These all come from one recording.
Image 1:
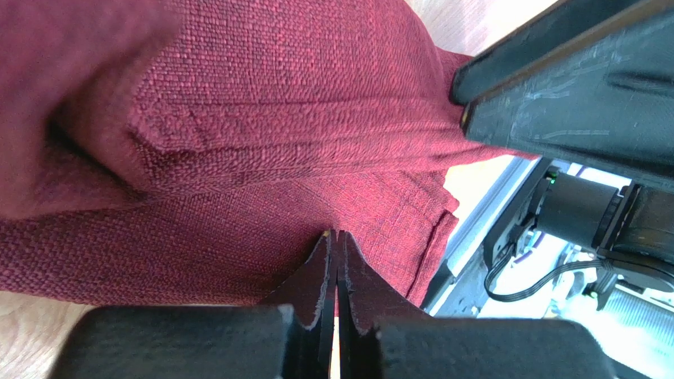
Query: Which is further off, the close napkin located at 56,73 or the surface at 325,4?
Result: The surface at 325,4
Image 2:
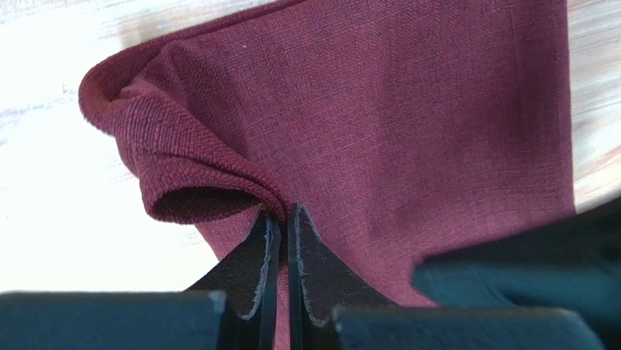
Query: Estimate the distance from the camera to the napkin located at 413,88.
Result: 7.7 inches
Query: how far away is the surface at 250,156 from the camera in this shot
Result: 7.2 inches
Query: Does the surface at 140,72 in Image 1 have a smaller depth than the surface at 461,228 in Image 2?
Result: Yes
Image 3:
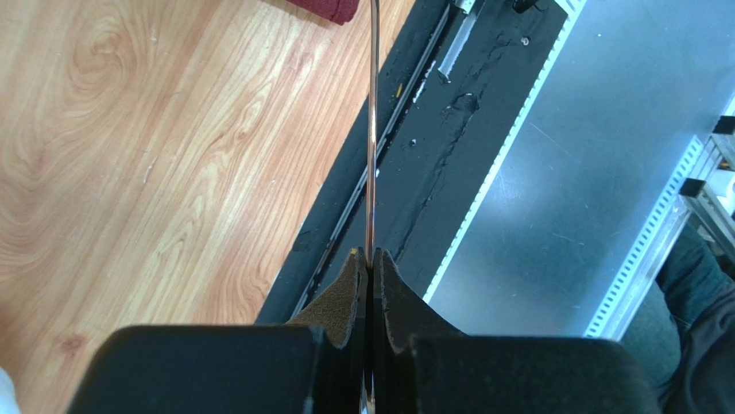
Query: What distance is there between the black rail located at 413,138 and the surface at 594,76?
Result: 9.7 inches
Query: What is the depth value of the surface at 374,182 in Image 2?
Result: 8.2 inches
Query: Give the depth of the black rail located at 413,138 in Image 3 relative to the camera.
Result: 13.2 inches
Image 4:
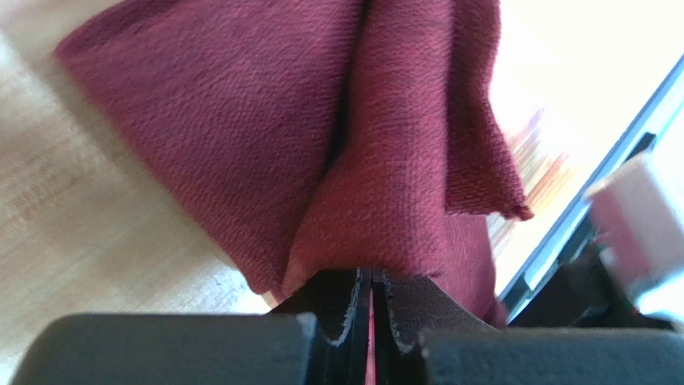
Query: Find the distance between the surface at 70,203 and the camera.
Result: 3.7 inches
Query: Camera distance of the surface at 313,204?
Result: 4.6 inches
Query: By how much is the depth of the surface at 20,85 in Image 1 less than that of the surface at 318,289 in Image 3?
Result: 10.5 inches
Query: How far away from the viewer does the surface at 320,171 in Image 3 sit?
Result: 12.0 inches
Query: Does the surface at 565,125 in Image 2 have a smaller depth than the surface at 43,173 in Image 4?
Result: No
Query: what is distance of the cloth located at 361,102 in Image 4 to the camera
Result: 4.3 inches
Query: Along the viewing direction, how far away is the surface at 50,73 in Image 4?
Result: 3.3 inches
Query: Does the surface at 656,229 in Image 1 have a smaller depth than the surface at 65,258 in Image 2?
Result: No
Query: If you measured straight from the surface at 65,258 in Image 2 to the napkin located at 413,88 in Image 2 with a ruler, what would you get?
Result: 6.7 inches
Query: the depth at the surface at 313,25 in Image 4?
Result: 4.1 inches
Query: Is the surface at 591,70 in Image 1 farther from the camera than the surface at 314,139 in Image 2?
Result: No
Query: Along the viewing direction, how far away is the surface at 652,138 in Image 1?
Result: 3.8 inches
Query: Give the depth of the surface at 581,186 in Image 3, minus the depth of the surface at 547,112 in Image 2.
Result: 9.8 inches
